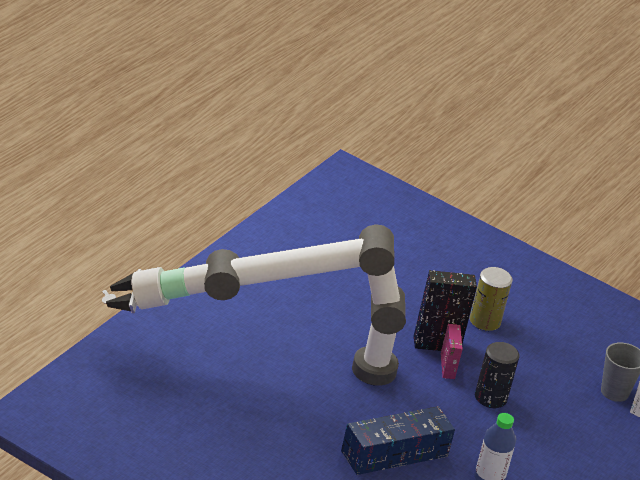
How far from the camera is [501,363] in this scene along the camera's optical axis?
14.614ft

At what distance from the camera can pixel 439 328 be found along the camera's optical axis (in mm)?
4609

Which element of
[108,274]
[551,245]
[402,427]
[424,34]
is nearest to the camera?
[402,427]

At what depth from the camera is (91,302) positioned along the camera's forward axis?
5.988 meters

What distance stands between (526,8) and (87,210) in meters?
1.969

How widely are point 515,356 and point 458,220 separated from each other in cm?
62.1

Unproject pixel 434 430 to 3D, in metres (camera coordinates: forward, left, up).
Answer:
(4.333, -0.216, -0.359)

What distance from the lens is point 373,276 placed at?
4.388m

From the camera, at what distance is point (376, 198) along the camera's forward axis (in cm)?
504.2

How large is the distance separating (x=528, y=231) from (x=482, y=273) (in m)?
1.915

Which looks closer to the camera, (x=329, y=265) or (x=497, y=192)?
(x=329, y=265)

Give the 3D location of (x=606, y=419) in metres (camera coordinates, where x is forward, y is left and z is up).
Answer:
(4.556, -0.567, -0.355)

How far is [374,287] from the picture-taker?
4407 mm

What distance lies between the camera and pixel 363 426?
430.9 centimetres

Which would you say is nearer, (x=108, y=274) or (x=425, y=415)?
(x=425, y=415)

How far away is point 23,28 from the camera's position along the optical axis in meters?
7.001

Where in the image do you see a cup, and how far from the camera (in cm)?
(620, 371), 454.9 cm

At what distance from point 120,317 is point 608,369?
3.195 ft
